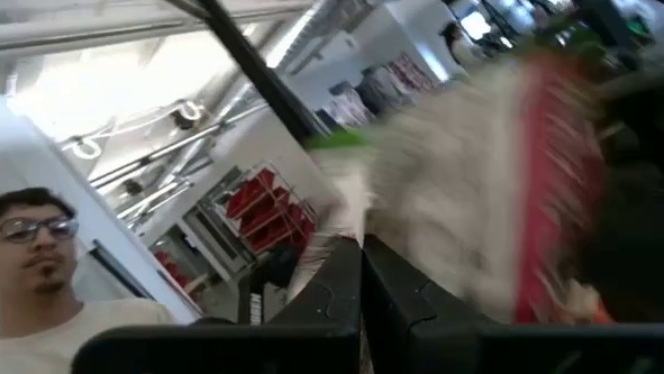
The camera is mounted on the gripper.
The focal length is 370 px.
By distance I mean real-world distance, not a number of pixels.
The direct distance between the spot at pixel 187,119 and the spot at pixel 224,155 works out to eighty centimetres.
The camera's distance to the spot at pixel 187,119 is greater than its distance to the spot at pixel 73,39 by two hundred five centimetres.
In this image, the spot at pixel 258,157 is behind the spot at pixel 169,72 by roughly one hundred twenty-five centimetres.
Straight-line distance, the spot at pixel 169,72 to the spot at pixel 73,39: one hundred thirty-six centimetres.
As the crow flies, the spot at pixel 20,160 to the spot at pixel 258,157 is two hundred eighty centimetres.
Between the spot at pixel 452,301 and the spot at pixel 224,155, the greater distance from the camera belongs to the spot at pixel 224,155.
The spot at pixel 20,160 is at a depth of two hundred fifty-four centimetres.
